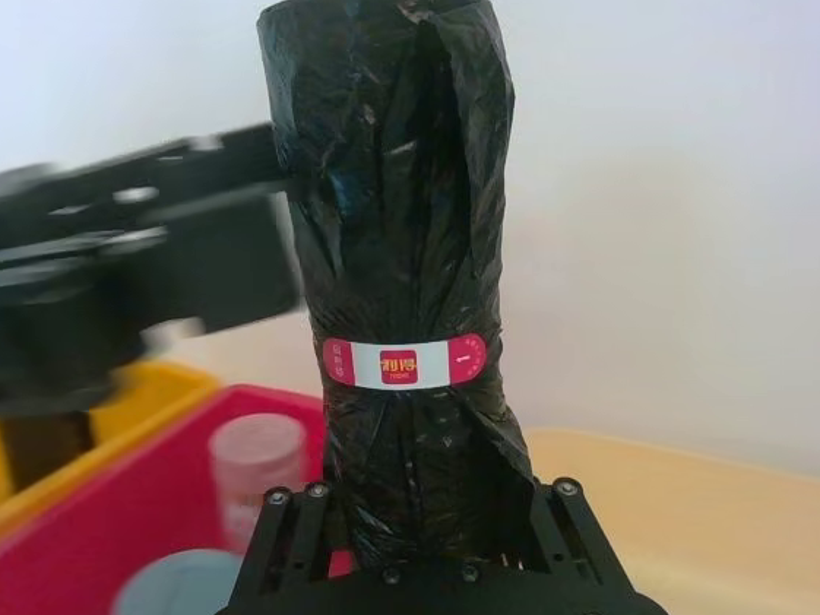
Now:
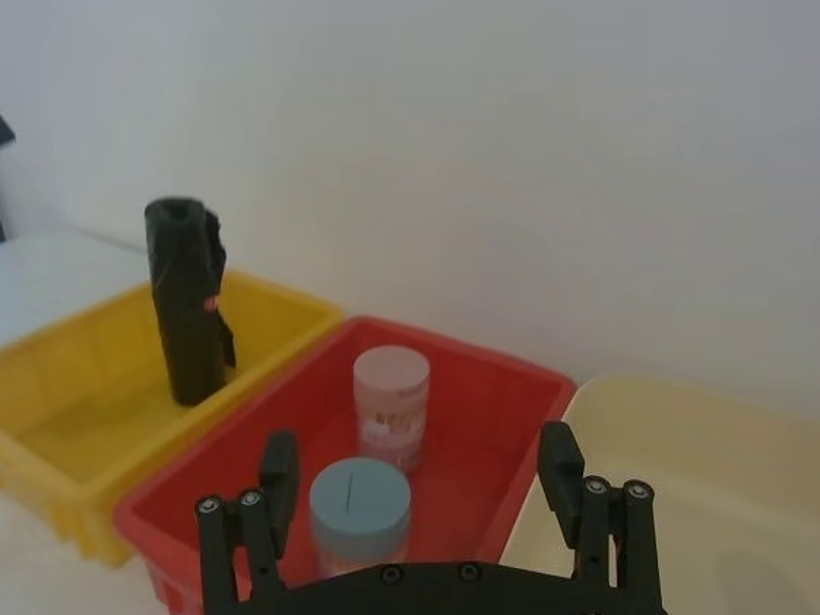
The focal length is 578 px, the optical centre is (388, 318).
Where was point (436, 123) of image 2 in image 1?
hidden
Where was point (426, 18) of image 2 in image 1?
hidden
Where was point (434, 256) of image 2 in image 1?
hidden
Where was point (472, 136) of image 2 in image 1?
hidden
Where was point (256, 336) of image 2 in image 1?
[125, 417]
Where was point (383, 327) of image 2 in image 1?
[262, 396]
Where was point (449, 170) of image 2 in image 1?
hidden
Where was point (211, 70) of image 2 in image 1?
[80, 131]
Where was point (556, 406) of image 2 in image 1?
hidden
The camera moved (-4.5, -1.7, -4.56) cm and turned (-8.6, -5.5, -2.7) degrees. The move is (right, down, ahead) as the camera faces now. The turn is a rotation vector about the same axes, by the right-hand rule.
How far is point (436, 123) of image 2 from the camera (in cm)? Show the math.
Same point in image 1: hidden, so can't triangulate
Depth ≈ 45.1 cm
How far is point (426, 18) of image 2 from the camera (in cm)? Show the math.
Same point in image 1: hidden, so can't triangulate
Depth ≈ 41.6 cm
